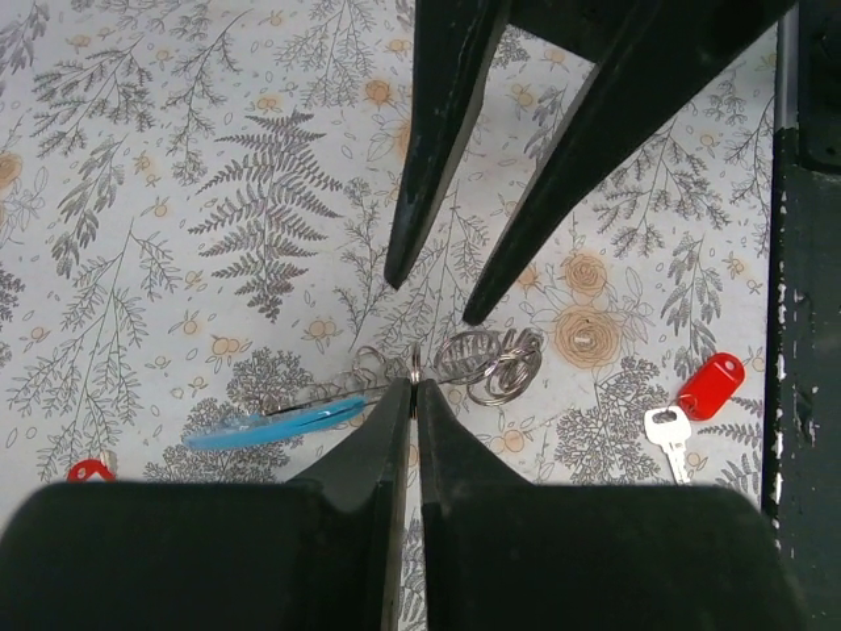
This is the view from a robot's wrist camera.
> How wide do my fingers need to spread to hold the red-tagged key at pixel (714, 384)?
22 mm
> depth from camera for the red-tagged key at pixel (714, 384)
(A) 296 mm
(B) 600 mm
(A) 296 mm
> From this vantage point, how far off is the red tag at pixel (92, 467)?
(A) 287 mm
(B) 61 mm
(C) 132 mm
(A) 287 mm
